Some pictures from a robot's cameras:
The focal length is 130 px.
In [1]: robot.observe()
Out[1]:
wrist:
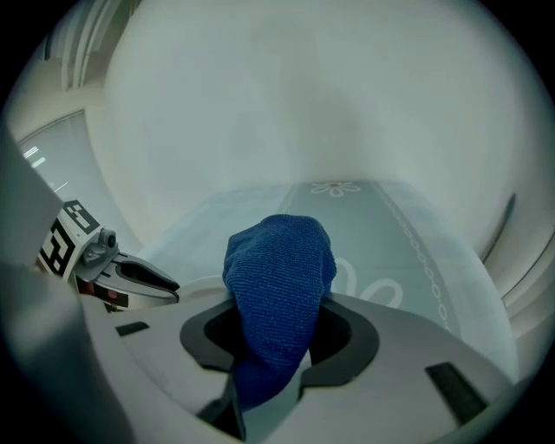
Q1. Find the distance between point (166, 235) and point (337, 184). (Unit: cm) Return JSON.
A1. {"answer_cm": 58.1}

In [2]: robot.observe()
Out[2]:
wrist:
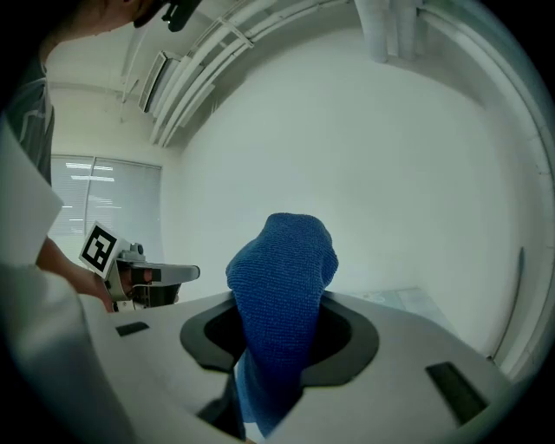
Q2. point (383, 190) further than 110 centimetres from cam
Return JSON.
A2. {"answer": false}

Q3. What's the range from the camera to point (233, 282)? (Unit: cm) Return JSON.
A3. {"answer_cm": 7.8}

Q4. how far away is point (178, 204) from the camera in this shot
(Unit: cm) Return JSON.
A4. {"answer_cm": 164.4}

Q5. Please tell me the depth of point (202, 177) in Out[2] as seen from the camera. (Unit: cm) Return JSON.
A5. {"answer_cm": 123.2}

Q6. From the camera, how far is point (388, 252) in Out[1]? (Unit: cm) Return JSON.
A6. {"answer_cm": 15.6}

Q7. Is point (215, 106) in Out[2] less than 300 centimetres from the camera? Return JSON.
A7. {"answer": true}

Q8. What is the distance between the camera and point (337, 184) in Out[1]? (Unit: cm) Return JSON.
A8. {"answer_cm": 39.8}

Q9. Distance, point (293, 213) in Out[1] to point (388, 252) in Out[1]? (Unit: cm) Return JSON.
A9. {"answer_cm": 20.4}

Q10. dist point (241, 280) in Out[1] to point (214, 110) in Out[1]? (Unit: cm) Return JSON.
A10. {"answer_cm": 62.6}

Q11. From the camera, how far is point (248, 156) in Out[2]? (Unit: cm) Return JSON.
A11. {"answer_cm": 87.1}

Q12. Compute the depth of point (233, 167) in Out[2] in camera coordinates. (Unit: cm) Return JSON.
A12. {"answer_cm": 95.4}

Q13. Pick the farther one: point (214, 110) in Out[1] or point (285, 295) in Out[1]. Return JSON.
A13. {"answer": "point (214, 110) in Out[1]"}

